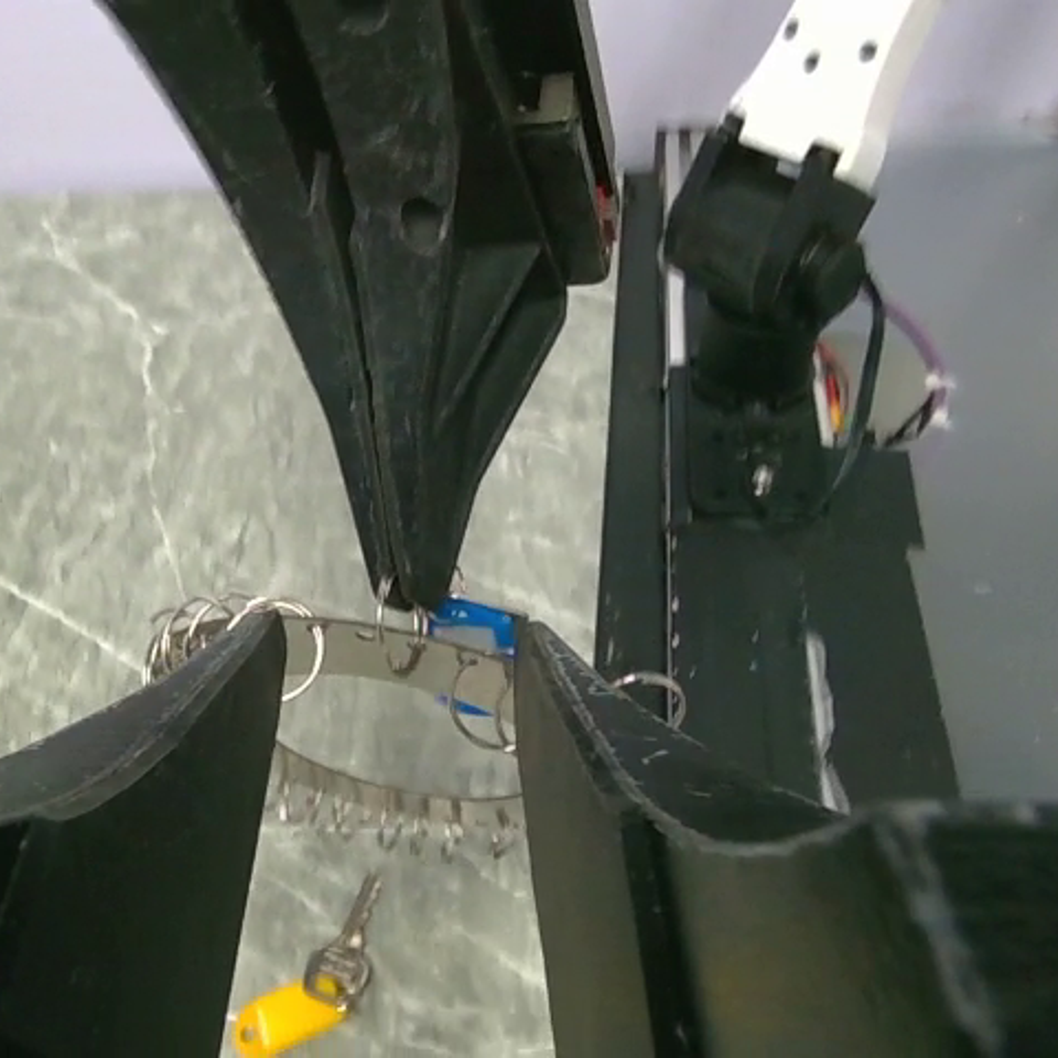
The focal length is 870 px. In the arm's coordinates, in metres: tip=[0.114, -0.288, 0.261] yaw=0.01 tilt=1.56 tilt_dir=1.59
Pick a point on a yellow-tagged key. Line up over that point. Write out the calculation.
Yellow-tagged key: at (285, 1019)
Spot straight below the gripper: (508, 970)
Error right in the image ≈ -0.087 m
Error up in the image ≈ -0.018 m
Image right, in the arm's axes = (cos(yaw), sin(yaw)) = (cos(0.01), sin(0.01)) = (1.000, 0.010)
Image up, in the arm's axes = (-sin(yaw), cos(yaw)) = (-0.010, 1.000)
Move = error right × image right + error up × image up = -0.087 × (1.000, 0.010) + (-0.018) × (-0.010, 1.000) = (-0.087, -0.019) m
Goal = tip + move = (0.114, -0.288) + (-0.087, -0.019) = (0.027, -0.307) m
Length of the move = √((-0.087)² + (-0.019)²) = 0.089 m
Lined up already (within 0.02 m)? 0.089 ≥ 0.02, so no
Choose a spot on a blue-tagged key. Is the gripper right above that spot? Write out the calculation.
Blue-tagged key: at (466, 622)
Spot straight below the gripper: (508, 970)
Error right in the image ≈ 0.009 m, ignoring height (the point only appears left of the landing spot because of the viewpoint)
Error up in the image ≈ 0.021 m
Image right, in the arm's axes = (cos(yaw), sin(yaw)) = (cos(0.01), sin(0.01)) = (1.000, 0.010)
Image up, in the arm's axes = (-sin(yaw), cos(yaw)) = (-0.010, 1.000)
Move = error right × image right + error up × image up = 0.009 × (1.000, 0.010) + 0.021 × (-0.010, 1.000) = (0.009, 0.021) m
Goal = tip + move = (0.114, -0.288) + (0.009, 0.021) = (0.123, -0.267) m
Length of the move = √(0.009² + 0.021²) = 0.023 m
Lined up (within 0.02 m)? 0.023 ≥ 0.02, so no
